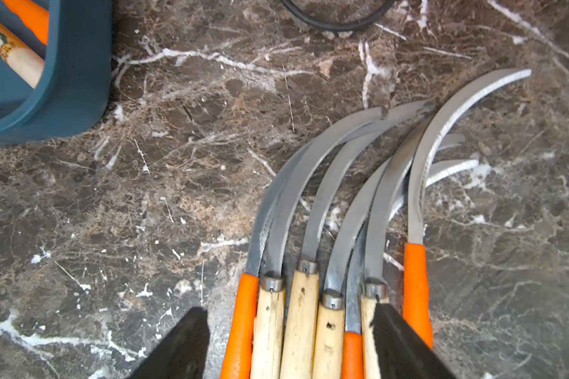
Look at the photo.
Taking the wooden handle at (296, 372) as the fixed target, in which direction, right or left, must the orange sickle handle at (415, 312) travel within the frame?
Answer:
left
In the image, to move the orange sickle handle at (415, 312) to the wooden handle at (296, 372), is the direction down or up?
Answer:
down
